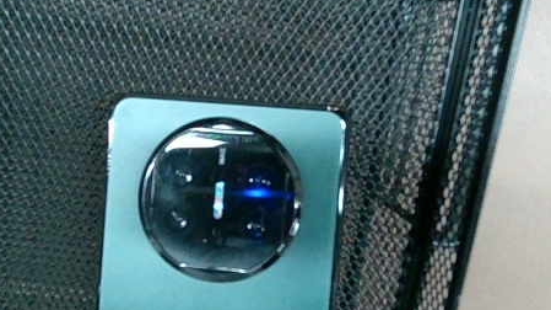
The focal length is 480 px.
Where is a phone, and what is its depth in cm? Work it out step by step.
Location: (223, 202)
Opposite edges: (100, 279), (331, 294)
Apparent span = √((331 − 100)² + (294 − 279)²) = 231 px
Actual span ≈ 6.8 cm
Depth = focal length × actual span / apparent span = 480 × 6.8 / 231 = 14.1 cm
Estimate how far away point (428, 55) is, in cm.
16.8
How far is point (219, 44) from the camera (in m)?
0.273
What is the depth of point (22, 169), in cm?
27.7
